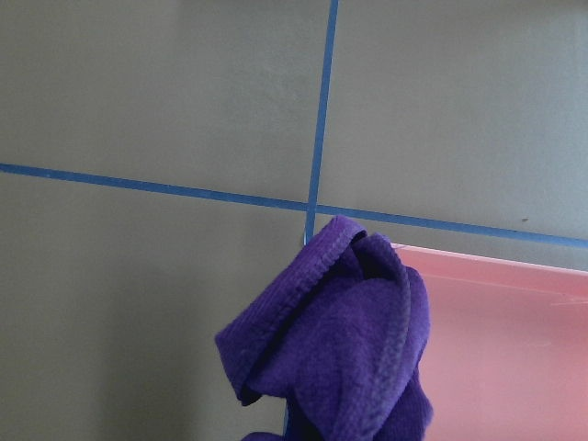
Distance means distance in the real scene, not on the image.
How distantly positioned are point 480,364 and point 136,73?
511 mm

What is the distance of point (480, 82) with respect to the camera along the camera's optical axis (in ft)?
1.774

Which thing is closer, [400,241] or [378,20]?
[400,241]

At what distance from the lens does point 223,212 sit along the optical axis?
18.63 inches

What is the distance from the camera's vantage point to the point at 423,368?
1.517 feet

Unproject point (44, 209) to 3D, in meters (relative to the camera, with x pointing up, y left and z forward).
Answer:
(0.011, 0.267, 0.452)

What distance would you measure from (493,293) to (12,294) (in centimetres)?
52.0

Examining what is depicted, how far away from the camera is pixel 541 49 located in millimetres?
561

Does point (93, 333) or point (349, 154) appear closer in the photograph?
point (93, 333)

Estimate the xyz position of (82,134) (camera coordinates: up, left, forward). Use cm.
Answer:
(9.4, 23.6, 47.1)

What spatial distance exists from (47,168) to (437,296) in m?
0.453

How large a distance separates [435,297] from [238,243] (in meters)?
0.229

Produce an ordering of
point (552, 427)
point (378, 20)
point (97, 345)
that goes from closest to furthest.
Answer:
point (97, 345) < point (552, 427) < point (378, 20)

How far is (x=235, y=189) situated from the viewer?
47.9 centimetres

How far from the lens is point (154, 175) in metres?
0.472

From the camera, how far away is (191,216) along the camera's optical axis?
46.8 centimetres

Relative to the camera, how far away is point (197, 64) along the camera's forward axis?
1.647 ft

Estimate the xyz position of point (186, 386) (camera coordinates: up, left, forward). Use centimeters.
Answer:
(-17.1, 11.2, 43.5)

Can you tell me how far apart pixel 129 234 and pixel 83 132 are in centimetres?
12.7

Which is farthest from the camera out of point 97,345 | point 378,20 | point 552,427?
point 378,20

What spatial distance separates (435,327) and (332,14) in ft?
1.310

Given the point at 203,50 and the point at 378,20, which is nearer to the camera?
the point at 203,50

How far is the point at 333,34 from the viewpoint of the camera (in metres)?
0.530
